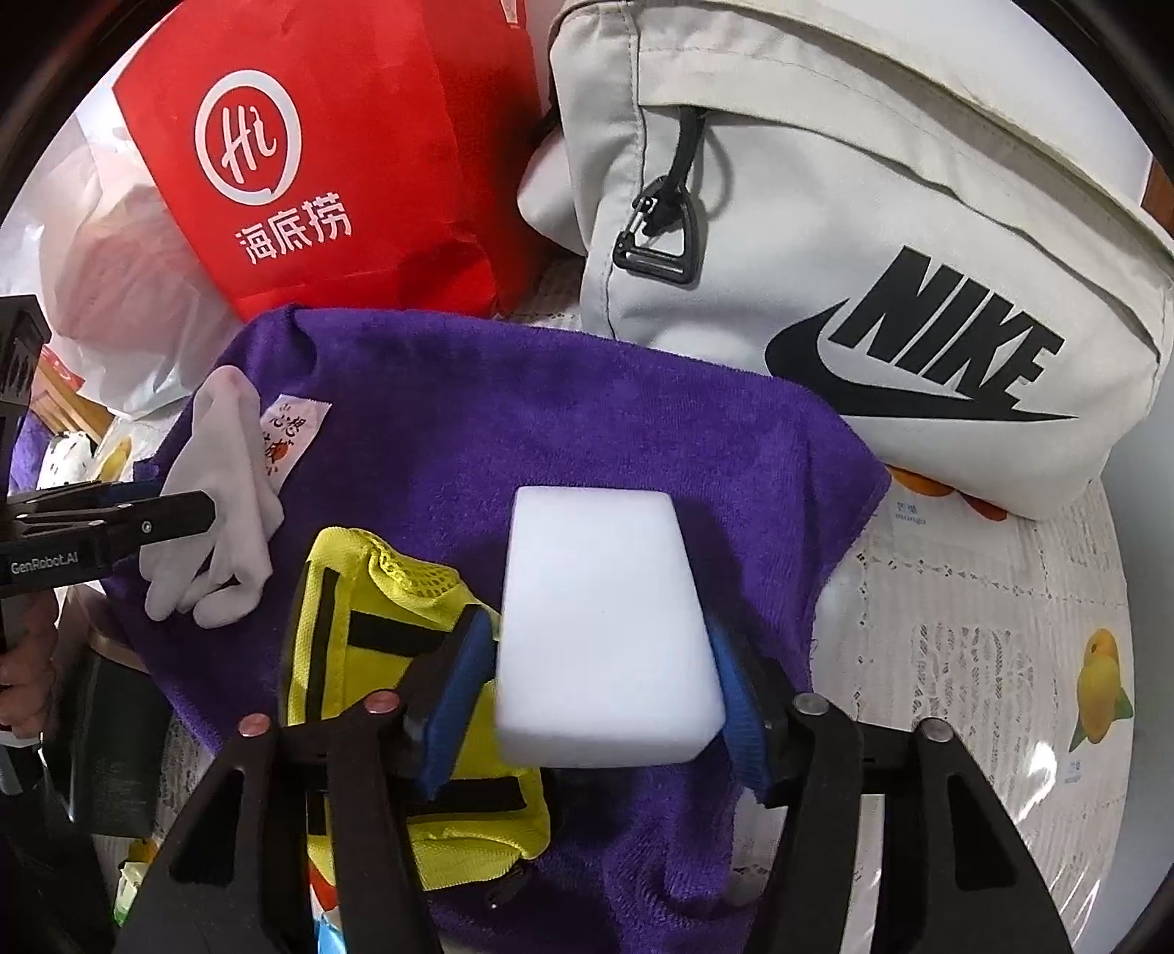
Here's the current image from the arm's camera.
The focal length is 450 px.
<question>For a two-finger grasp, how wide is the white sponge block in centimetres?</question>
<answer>4.9</answer>
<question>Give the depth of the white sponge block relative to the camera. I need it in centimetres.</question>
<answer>9.7</answer>
